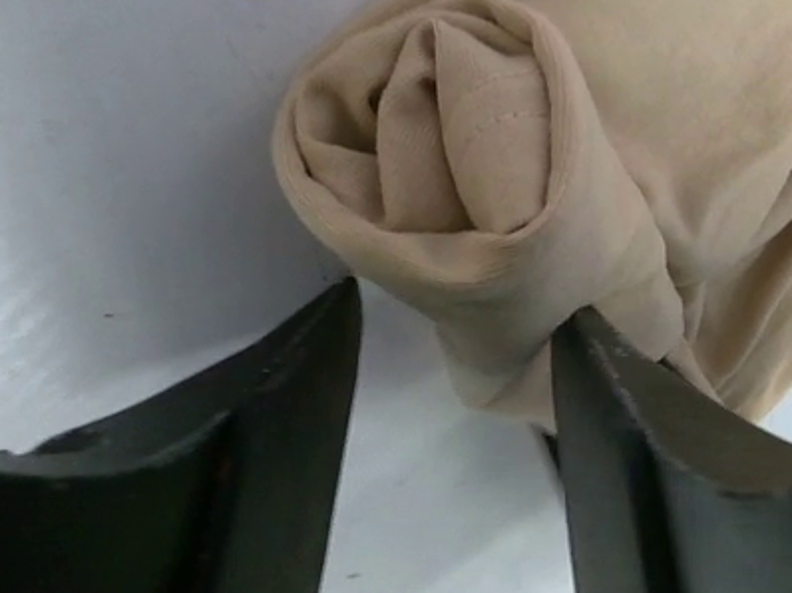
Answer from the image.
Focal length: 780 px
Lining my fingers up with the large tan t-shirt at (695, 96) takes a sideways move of 0.052 m to the right.
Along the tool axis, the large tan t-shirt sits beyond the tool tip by 0.047 m.
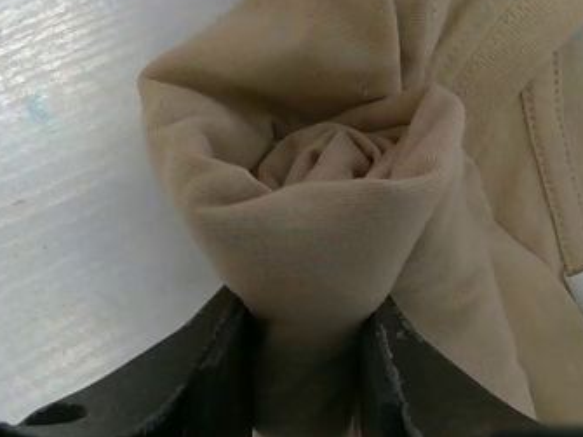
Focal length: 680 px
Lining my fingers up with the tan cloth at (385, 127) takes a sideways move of 0.016 m to the right.
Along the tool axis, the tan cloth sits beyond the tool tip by 0.033 m.
